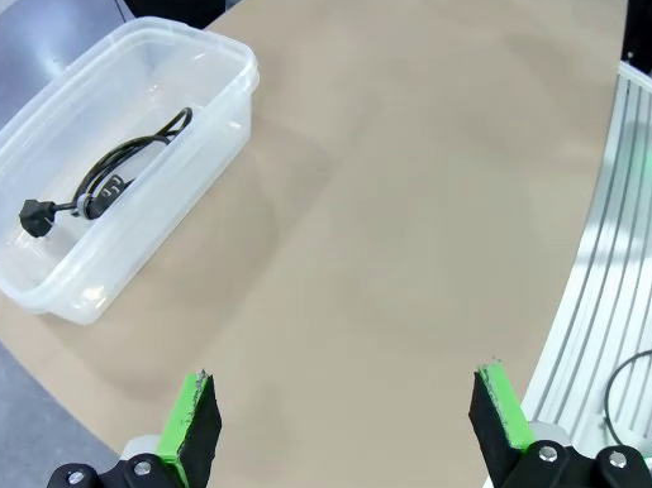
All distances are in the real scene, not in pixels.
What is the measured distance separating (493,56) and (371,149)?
0.898ft

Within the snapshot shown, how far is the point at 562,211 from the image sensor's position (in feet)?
1.587

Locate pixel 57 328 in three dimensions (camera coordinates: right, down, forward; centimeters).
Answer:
(-28.1, 8.4, 41.6)

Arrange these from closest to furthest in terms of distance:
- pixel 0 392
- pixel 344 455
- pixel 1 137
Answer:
pixel 344 455 < pixel 1 137 < pixel 0 392

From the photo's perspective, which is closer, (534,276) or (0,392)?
(534,276)

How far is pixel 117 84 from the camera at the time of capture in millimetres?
502

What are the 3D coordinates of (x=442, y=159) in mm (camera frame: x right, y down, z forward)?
(134, -98, 513)

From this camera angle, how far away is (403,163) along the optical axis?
0.510m

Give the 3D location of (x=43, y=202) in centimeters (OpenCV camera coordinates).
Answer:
(-28.8, -4.5, 40.6)

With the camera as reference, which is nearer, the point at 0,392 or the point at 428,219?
the point at 428,219

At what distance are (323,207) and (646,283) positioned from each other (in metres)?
0.530

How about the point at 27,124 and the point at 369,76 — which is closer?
the point at 27,124

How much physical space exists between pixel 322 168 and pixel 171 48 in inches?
9.10

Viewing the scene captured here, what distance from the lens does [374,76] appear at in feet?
1.897

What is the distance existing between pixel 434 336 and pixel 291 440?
0.163m

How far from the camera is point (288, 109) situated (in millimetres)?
548

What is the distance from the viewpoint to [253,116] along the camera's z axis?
1.780ft

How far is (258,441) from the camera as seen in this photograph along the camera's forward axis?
37.0 centimetres

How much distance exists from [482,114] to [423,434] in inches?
15.62

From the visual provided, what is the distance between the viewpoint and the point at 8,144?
403 millimetres

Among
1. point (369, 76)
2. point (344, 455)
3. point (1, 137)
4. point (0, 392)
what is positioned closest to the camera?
point (344, 455)

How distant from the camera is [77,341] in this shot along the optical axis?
0.409 metres

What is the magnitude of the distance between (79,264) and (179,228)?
0.486 ft
